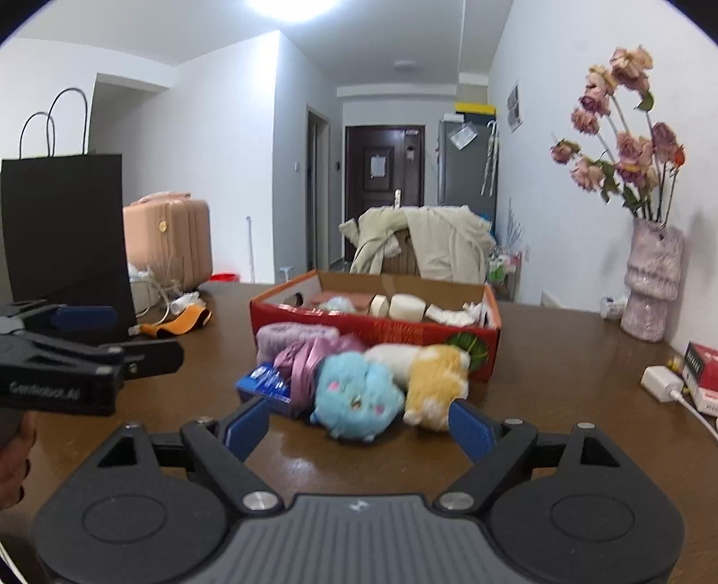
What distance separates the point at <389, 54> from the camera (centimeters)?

270.8

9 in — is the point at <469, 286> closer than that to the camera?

no

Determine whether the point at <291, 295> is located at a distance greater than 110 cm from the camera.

no

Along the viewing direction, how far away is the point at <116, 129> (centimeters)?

269.0

